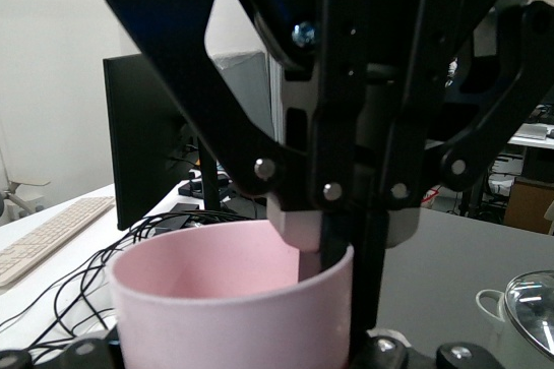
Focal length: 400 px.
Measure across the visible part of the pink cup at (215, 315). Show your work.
True size ≈ 6.0 cm
Endpoints: (117, 315), (350, 315)
Size in pixels = 350 − 117 = 233 px
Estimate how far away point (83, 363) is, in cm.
10.4
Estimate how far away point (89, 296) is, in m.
0.784
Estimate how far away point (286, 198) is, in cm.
10.4
